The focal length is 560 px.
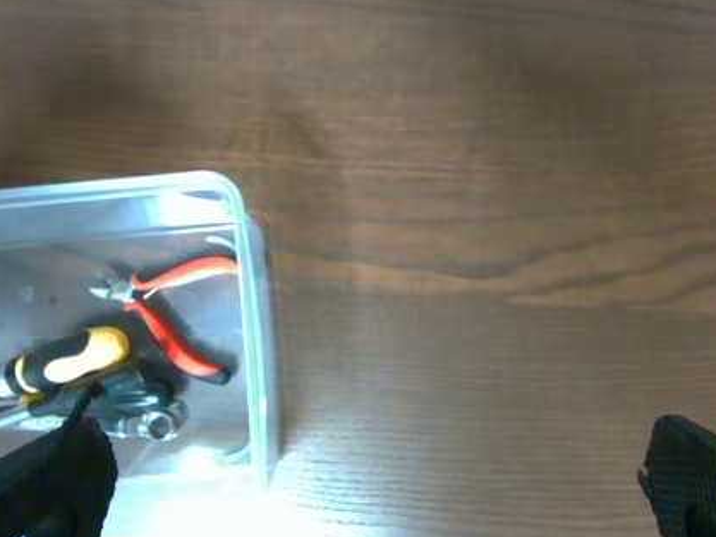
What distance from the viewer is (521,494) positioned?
35.1 cm

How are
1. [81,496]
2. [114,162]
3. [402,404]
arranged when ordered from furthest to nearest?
1. [114,162]
2. [402,404]
3. [81,496]

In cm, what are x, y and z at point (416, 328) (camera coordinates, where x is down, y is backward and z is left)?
(3.9, -36.3, -3.8)

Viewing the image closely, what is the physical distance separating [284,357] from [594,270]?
0.691ft

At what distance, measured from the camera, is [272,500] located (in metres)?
0.361

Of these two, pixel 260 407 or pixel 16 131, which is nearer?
pixel 260 407

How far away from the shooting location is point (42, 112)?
15.30 inches

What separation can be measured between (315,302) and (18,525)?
295 millimetres

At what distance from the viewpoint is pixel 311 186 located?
0.374 m

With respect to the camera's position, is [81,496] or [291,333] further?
[291,333]

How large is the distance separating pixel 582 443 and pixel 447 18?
0.971 ft

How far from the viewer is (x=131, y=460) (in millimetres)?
367

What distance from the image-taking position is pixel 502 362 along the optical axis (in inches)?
14.08

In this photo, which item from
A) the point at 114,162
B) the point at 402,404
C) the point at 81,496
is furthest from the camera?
the point at 114,162

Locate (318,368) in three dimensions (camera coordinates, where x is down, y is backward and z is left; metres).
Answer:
(0.065, -0.365, 0.025)

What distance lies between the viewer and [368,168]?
372 millimetres

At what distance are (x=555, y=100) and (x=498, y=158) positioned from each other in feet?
0.183

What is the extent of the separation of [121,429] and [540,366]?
27.2cm

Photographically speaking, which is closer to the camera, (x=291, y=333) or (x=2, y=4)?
(x=291, y=333)

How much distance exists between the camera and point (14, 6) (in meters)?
0.396

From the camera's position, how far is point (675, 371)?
35.0cm

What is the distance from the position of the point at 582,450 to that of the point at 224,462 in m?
0.230

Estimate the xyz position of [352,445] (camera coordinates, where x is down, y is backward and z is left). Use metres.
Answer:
(0.113, -0.360, 0.003)
